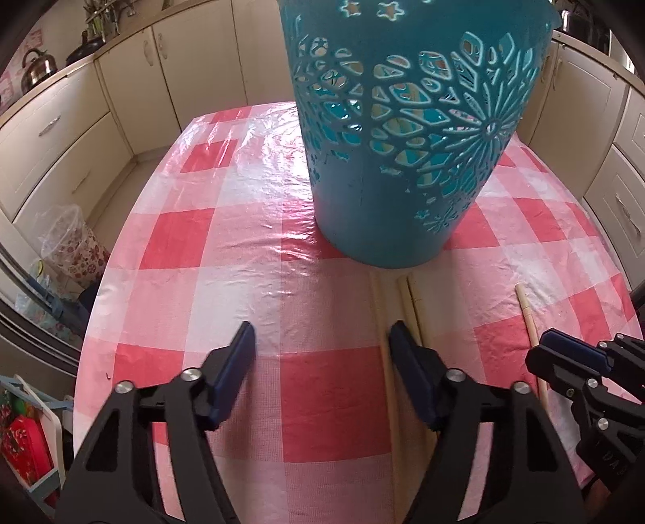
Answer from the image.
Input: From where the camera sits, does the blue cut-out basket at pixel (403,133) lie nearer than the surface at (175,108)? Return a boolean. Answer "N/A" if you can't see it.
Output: true
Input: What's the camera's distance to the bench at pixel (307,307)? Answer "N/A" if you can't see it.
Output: N/A
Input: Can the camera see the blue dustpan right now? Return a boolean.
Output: false
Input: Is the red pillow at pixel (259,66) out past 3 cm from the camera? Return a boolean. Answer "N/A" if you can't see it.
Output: N/A
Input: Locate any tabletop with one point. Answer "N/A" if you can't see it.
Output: (226,250)
